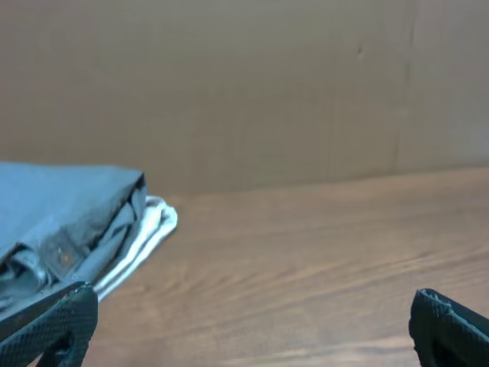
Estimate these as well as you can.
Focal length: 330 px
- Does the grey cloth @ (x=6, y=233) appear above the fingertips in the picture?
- Yes.
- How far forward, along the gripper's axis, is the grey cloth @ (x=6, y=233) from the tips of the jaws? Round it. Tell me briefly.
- 0.23 m ahead.
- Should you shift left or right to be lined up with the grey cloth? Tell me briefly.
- Confirmed: left.
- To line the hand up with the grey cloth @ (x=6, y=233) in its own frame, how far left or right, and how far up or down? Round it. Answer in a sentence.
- It's 0.28 m to the left and 0.14 m down in the gripper's frame.
